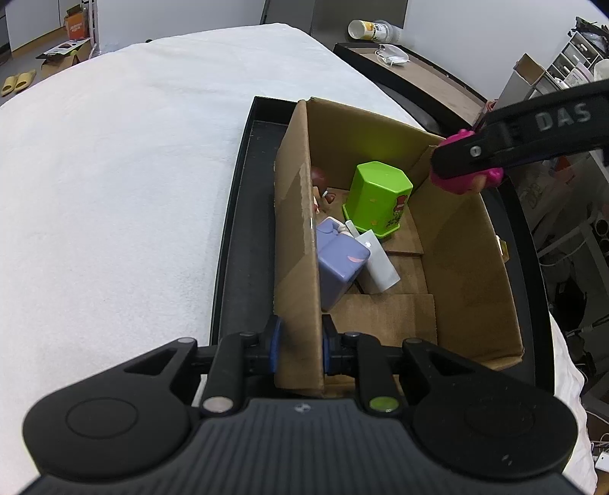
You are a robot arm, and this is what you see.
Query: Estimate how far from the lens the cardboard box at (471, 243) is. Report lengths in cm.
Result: ~19.9 centimeters
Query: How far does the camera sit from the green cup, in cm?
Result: ~22.8 centimeters
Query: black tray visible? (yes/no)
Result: Yes
